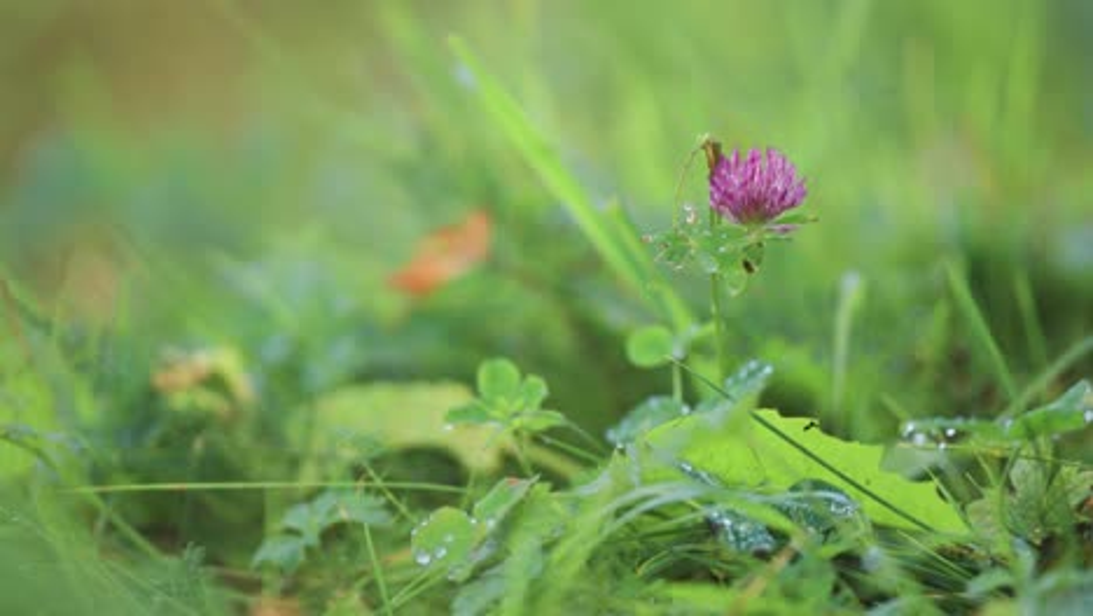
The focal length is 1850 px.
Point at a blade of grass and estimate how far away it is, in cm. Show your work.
Position in the image: (564, 183)
Edges: (449, 40), (678, 327)
Size in pixels = sqrt((678 - 449)^2 + (327 - 40)^2) = 367 px
Physical size ≈ 10.7 cm
Distance = focal length * physical size / size in pixels = 1850 * 10.7 / 367 = 53.9 cm
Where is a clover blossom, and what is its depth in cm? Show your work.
Position in the image: (753, 185)
Edges: (711, 180), (806, 192)
Size in pixels = sqrt((806 - 711)^2 + (192 - 180)^2) = 96 px
Physical size ≈ 2.3 cm
Distance = focal length * physical size / size in pixels = 1850 * 2.3 / 96 = 44.3 cm
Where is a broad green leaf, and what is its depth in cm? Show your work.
Position in the image: (792, 465)
Edges: (655, 430), (961, 519)
Size in pixels = sqrt((961 - 655)^2 + (519 - 430)^2) = 319 px
Physical size ≈ 7.5 cm
Distance = focal length * physical size / size in pixels = 1850 * 7.5 / 319 = 43.5 cm
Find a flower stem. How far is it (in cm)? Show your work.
Position in the image: (718, 313)
Edges: (711, 211), (720, 383)
Size in pixels = sqrt((720 - 711)^2 + (383 - 211)^2) = 172 px
Physical size ≈ 4.2 cm
Distance = focal length * physical size / size in pixels = 1850 * 4.2 / 172 = 45.2 cm
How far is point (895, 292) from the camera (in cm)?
64.0
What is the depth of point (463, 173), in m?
0.712
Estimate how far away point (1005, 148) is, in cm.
71.2
